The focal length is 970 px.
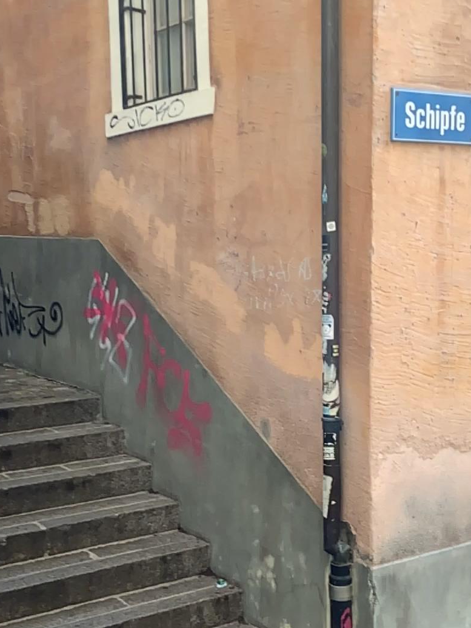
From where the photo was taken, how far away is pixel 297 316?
447 cm

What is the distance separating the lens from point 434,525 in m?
4.41

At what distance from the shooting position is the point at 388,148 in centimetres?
416

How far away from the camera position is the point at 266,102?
4.60m

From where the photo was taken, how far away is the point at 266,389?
184 inches

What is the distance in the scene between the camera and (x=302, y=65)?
4.37 metres

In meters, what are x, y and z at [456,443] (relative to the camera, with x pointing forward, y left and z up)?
(4.47, -1.03, -0.60)

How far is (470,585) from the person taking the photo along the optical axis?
457 centimetres

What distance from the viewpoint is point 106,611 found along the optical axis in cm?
461

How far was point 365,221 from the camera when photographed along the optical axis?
162 inches
